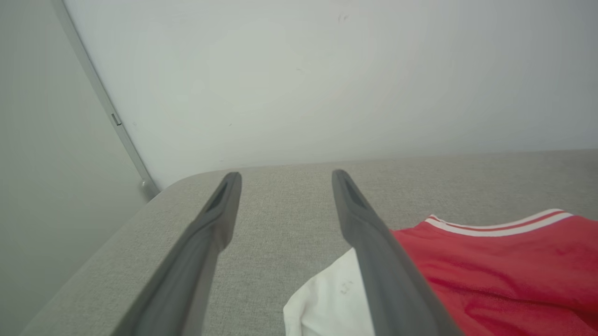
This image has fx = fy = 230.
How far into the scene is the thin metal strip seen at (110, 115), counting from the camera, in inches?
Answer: It's about 25 inches away.
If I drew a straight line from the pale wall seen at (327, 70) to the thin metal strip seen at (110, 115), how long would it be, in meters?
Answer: Straight line: 0.62 meters.
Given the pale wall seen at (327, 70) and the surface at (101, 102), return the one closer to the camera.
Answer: The pale wall seen at (327, 70) is nearer.
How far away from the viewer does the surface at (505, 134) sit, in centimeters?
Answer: Close to 54 centimeters.
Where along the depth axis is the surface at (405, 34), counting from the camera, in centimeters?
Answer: Approximately 48 centimeters.
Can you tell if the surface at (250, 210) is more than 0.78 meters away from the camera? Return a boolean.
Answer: False
